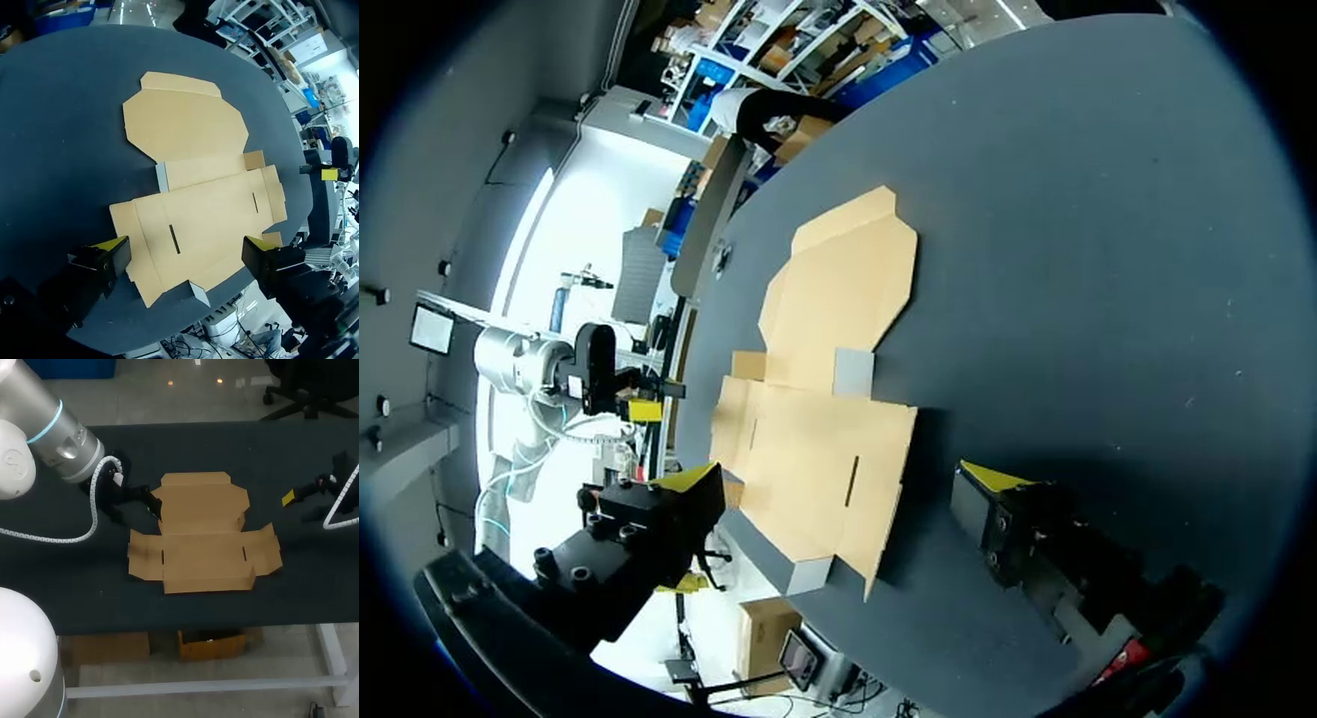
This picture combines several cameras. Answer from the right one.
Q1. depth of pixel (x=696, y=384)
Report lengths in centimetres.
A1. 66.4 cm from the camera.

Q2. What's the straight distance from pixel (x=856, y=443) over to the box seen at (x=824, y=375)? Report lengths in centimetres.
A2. About 8.1 cm, straight-line.

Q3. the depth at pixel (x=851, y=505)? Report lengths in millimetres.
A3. Around 240 mm.

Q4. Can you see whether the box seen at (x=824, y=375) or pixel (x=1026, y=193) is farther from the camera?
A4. The box seen at (x=824, y=375), I'd say.

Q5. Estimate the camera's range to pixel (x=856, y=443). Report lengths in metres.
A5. The camera is 0.253 m from pixel (x=856, y=443).

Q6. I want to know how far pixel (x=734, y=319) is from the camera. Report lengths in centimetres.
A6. Somewhere near 55.3 cm.

